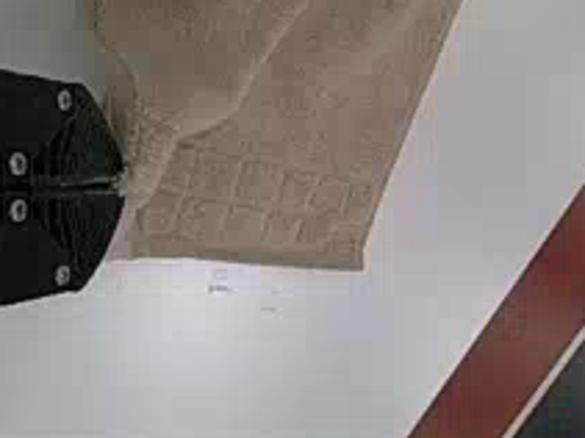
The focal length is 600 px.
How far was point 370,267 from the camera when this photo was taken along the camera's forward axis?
464mm

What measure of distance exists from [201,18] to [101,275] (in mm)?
155

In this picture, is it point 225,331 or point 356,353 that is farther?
point 356,353

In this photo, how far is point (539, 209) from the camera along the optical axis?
21.76 inches

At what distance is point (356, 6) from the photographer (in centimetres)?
34.0

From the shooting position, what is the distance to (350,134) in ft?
1.26

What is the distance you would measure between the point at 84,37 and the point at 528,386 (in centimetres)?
287.6

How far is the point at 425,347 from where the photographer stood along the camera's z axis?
56.0cm

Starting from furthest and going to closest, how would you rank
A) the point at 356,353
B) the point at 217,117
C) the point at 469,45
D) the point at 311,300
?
the point at 356,353
the point at 311,300
the point at 469,45
the point at 217,117

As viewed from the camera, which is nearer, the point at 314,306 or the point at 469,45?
the point at 469,45

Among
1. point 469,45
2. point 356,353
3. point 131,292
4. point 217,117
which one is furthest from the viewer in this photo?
point 356,353

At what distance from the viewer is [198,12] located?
294 millimetres

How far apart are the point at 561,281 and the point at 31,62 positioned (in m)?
2.51

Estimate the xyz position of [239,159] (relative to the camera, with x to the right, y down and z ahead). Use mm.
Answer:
(-30, -35, 354)

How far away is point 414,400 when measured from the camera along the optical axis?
1.948 feet

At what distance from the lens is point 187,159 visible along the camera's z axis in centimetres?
33.8

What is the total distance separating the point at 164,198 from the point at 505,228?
0.33 metres

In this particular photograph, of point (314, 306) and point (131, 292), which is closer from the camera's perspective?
point (131, 292)

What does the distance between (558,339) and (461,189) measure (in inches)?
99.39

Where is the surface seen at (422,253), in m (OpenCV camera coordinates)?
(0.107, 0.028, 0.491)

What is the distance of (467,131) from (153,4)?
0.26m

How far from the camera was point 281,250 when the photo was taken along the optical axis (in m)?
0.41

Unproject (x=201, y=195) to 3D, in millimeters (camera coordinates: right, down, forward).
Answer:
(-53, -14, 354)
